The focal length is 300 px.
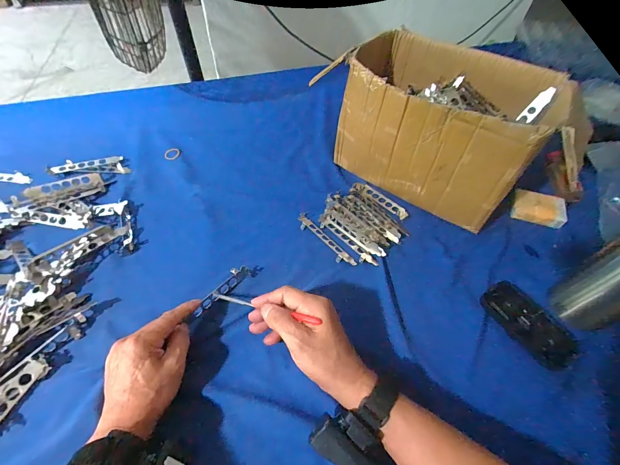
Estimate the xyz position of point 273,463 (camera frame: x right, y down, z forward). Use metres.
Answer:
(-0.037, 0.239, 0.312)

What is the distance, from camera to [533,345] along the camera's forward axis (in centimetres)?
40.2

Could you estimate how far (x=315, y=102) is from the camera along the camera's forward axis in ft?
2.524

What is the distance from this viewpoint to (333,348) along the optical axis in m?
0.301

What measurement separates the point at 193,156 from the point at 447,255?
510 mm

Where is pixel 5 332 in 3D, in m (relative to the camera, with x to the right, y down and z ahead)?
(-0.372, 0.122, 0.370)

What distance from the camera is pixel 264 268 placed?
454 millimetres

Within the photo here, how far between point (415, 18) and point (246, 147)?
971mm

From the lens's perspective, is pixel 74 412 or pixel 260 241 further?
pixel 260 241

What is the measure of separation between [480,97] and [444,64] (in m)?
0.086

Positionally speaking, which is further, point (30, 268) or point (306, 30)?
point (306, 30)

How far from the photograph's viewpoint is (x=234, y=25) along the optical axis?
0.974 meters

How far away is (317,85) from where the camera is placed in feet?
2.668

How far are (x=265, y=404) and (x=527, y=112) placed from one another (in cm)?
57.4

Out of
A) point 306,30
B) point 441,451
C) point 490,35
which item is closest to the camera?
point 441,451

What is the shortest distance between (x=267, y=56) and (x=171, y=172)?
709 millimetres

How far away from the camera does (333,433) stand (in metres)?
0.284

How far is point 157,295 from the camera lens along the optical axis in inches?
16.92

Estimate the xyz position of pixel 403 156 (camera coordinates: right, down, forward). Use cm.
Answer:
(14.5, -11.9, 47.0)

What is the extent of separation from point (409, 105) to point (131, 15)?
2.811 feet

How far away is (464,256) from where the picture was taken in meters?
0.474

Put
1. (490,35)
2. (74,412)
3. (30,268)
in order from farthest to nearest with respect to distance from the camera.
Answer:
(490,35) → (30,268) → (74,412)

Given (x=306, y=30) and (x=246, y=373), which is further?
(x=306, y=30)
